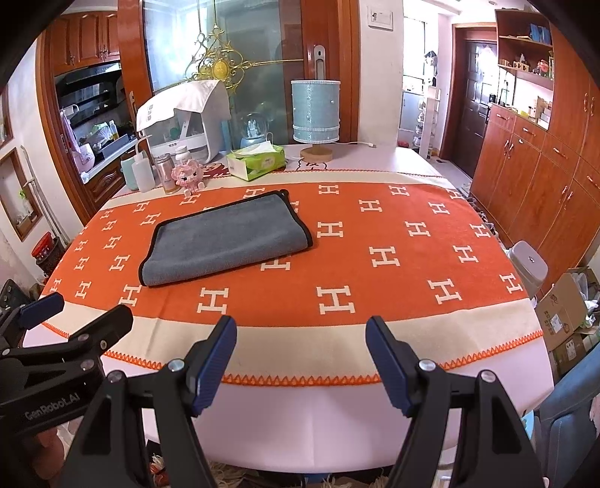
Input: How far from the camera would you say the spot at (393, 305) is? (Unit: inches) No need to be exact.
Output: 12 inches
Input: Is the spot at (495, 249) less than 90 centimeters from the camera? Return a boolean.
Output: true
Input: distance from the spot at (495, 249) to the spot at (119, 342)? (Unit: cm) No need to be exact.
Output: 71 centimeters
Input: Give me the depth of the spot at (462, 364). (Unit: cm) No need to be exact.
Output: 22 centimeters
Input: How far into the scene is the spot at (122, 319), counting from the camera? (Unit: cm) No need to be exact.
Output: 11 centimeters
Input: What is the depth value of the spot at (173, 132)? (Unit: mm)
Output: 625 millimeters
